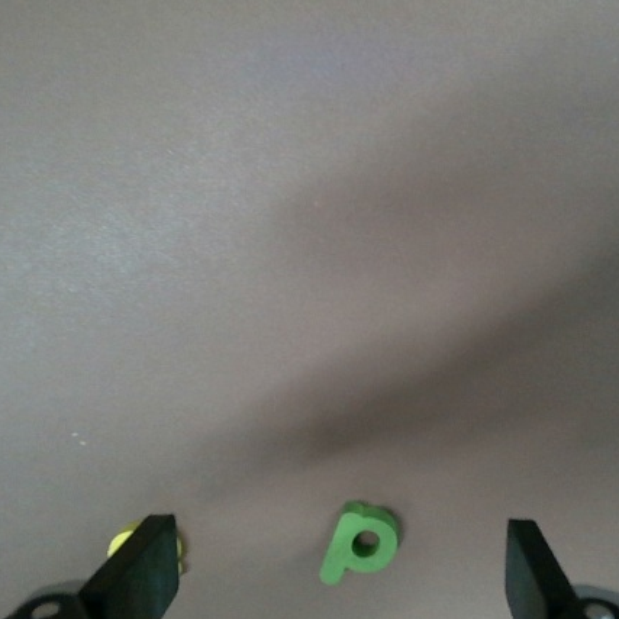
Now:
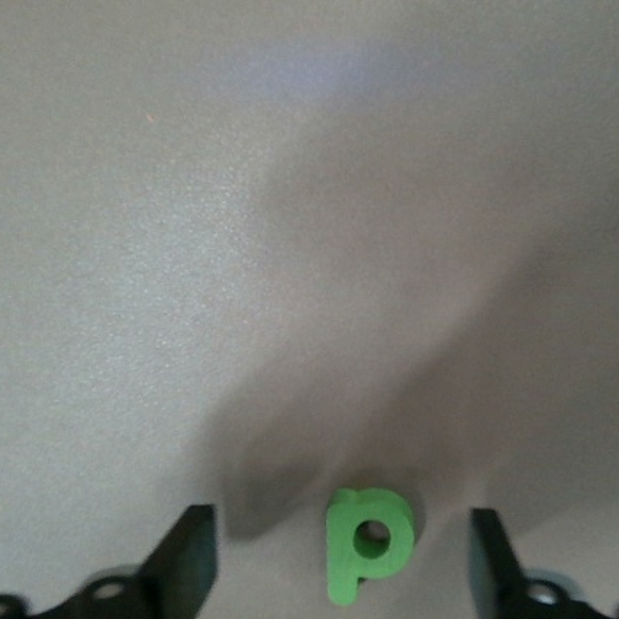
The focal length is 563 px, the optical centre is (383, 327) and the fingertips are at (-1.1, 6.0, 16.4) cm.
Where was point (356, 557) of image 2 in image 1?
[349, 554]
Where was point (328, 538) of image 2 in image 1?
[334, 536]
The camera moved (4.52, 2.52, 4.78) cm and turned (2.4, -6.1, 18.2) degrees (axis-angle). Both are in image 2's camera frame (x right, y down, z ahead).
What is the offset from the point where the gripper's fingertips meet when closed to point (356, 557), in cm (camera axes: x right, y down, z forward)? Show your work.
In image 1: (349, 554)
Lens distortion: small
With the camera's turn undone = (349, 554) rotated by (-2.4, 6.1, -18.2) degrees = (486, 573)
Parallax in x = 486 - 356 = 130 px
Pixels from centre = 486 - 383 = 103 px
Depth = (focal length * move right - pixels from centre * move ahead) / parallax = (563 * 4.52 - 103 * 4.78) / 130 = (2544.76 - 492.34) / 130 = 2052.42 / 130 = 15.8 cm
Right of the camera = (x - centre x) * depth / focal length = (356 - 383) * 15.8 / 563 = -0.8 cm
Down from the camera = (y - centre y) * depth / focal length = (557 - 327) * 15.8 / 563 = 6.5 cm
Offset = (right, down, depth) - fingertips = (-0.8, 6.5, 15.8) - (-1.1, 6.0, 16.4) = (0.3, 0.5, -0.6) cm
Between the fingers? yes
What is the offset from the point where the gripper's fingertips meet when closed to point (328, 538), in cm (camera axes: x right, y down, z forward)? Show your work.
In image 1: (334, 536)
Lens distortion: small
With the camera's turn undone = (334, 536) rotated by (-2.4, 6.1, -18.2) degrees = (466, 559)
Parallax in x = 466 - 328 = 138 px
Pixels from centre = 466 - 383 = 83 px
Depth = (focal length * move right - pixels from centre * move ahead) / parallax = (563 * 4.52 - 83 * 4.78) / 138 = (2544.76 - 396.74) / 138 = 2148.02 / 138 = 15.6 cm
Right of the camera = (x - centre x) * depth / focal length = (328 - 383) * 15.6 / 563 = -1.5 cm
Down from the camera = (y - centre y) * depth / focal length = (538 - 327) * 15.6 / 563 = 5.8 cm
Offset = (right, down, depth) - fingertips = (-1.5, 5.8, 15.6) - (-1.1, 6.0, 16.4) = (-0.4, -0.2, -0.8) cm
Between the fingers? yes
